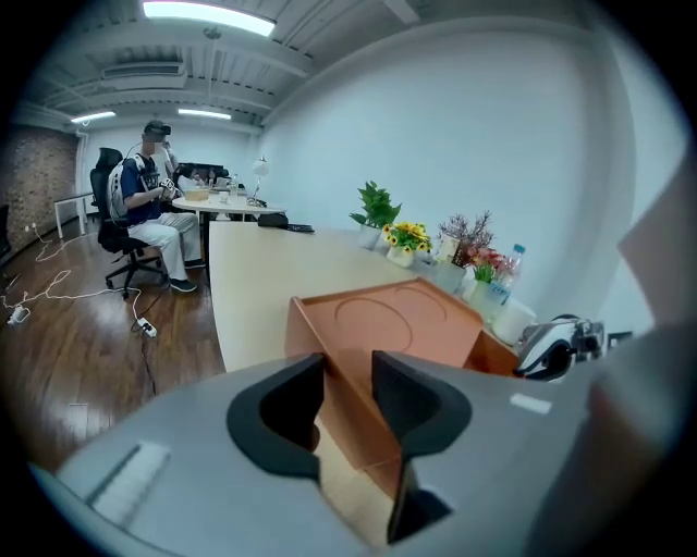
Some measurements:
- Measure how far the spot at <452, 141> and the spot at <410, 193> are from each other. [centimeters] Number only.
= 43.4
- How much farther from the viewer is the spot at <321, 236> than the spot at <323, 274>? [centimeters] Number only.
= 34.0
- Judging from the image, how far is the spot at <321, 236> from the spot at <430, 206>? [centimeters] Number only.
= 71.9
